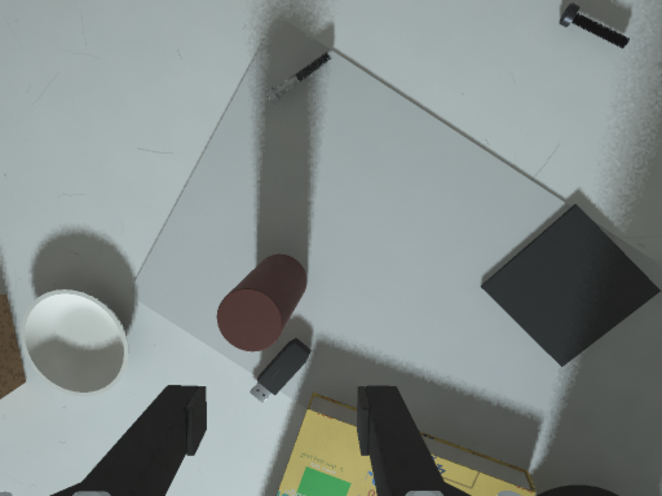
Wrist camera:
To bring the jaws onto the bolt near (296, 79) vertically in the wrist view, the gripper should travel 13cm up.
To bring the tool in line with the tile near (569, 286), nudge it right.
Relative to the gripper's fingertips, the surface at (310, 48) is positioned 1cm to the right, 15cm up and 16cm forward.
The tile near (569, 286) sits 30cm from the camera.
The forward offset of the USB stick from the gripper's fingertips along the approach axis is 18cm.
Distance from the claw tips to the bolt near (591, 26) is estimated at 25cm.
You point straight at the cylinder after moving 2cm to the left and 1cm up.
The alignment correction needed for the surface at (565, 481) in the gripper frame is 18cm to the right and 13cm down.
